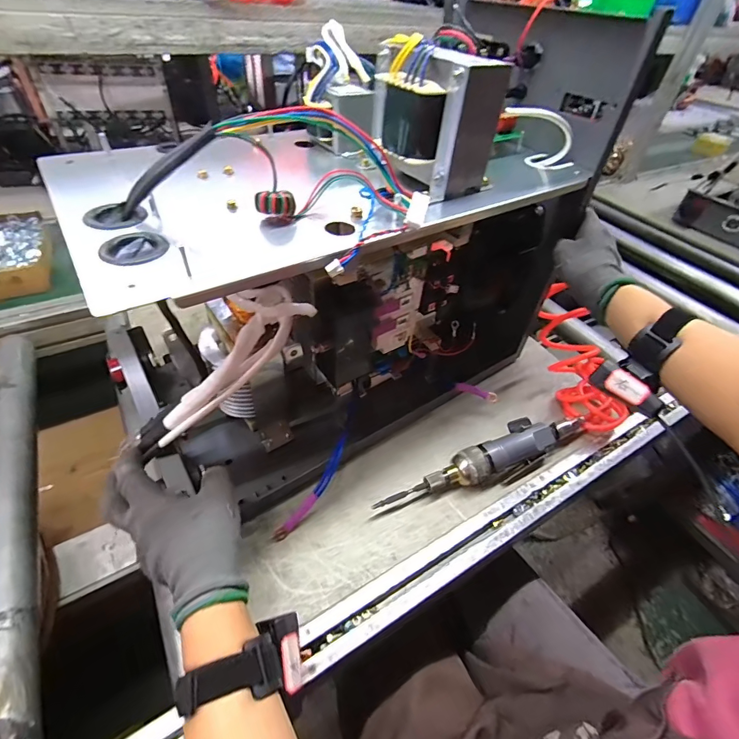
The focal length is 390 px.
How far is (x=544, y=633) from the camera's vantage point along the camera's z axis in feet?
1.618

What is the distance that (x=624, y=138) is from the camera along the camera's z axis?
1.212 meters

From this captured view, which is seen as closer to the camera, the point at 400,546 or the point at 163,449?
the point at 163,449

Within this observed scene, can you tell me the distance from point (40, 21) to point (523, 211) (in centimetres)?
62.2

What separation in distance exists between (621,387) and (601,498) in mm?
965

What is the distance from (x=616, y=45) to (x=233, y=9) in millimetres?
495

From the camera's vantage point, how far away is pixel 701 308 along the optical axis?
0.776 m

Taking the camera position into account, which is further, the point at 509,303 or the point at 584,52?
the point at 509,303

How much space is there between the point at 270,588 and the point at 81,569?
408mm

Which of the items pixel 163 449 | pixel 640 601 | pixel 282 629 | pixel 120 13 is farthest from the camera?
pixel 640 601

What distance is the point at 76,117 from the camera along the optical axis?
36.44 inches

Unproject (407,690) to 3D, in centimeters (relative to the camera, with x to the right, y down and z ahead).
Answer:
(4.2, 35.5, 45.2)

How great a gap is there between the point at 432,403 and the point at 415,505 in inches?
5.86

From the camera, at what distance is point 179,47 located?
526mm

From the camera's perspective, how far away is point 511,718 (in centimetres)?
43.2

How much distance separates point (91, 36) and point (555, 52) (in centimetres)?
55.6

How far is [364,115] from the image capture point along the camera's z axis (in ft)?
1.265

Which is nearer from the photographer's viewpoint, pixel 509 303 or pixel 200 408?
pixel 200 408

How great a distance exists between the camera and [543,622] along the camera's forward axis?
50.3 centimetres

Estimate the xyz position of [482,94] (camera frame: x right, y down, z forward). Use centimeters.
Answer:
(9.6, -23.4, 32.5)

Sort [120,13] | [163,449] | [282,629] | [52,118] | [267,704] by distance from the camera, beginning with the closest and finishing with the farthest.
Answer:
[267,704] < [282,629] < [163,449] < [120,13] < [52,118]

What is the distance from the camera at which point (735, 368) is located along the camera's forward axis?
0.330 meters

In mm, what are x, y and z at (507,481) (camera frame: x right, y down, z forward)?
(169, 136, 487)
